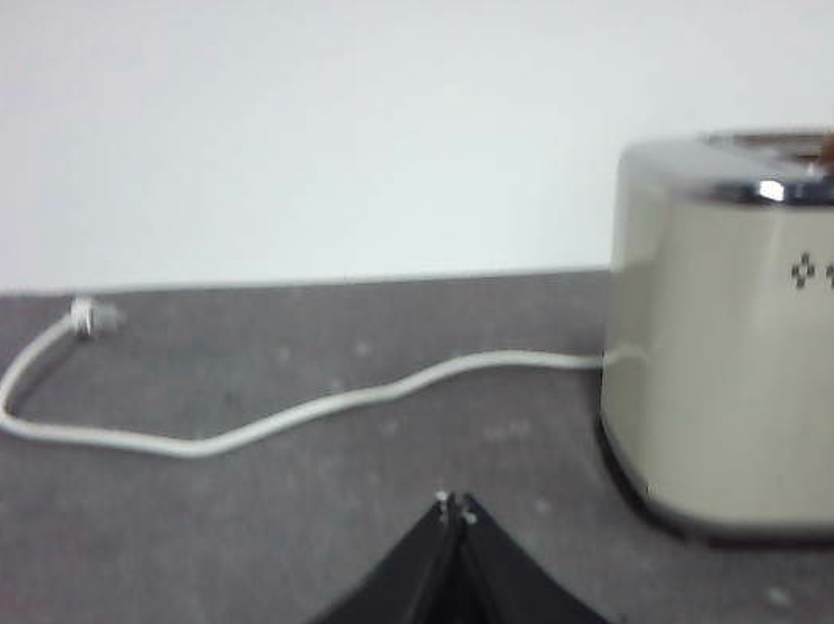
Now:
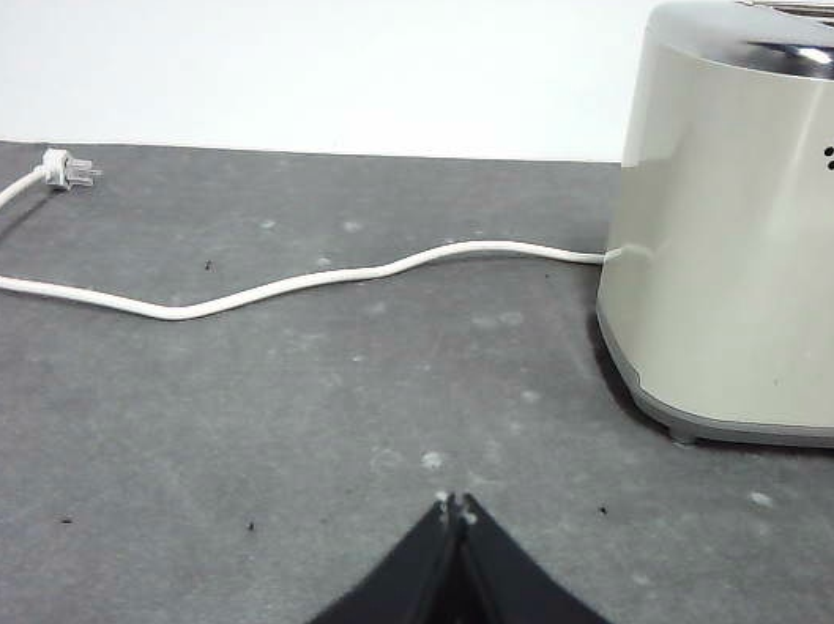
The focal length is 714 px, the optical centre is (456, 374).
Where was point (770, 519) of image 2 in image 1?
[790, 618]
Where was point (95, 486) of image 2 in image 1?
out of view
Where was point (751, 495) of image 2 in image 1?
[769, 595]
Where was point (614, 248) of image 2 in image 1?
[611, 351]
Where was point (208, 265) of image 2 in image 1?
[229, 398]
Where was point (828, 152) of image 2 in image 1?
[794, 271]
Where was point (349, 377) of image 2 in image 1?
[366, 500]
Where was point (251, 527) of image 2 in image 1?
out of view
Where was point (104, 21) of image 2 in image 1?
[127, 180]
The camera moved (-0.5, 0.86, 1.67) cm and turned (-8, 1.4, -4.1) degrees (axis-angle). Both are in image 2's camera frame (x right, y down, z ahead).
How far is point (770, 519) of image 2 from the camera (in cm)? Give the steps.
Match in image 1: (790, 618)
Lens distortion: small
With the camera's turn undone = (790, 618) rotated by (8, -1.4, 4.1) degrees = (743, 530)
Parallax in x = 743 - 770 = -27 px
Pixels from centre = 743 - 456 = 287 px
Depth = (focal length * move right - pixels from centre * move ahead) / parallax = (714 * (-0.5) - 287 * 1.67) / (-27) = (-357 - 479.29) / (-27) = -836.29 / (-27) = 31.0 cm
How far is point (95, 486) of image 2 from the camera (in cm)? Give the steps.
Match in image 1: out of view, so can't triangulate
Depth ≈ 30.4 cm
